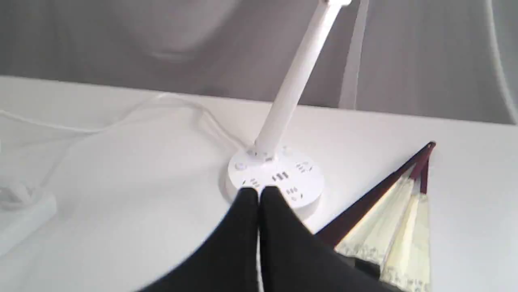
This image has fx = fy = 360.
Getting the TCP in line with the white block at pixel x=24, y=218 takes 27.0 cm to the left and 18.2 cm down.
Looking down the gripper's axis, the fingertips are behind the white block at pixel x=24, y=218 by 26.7 cm.
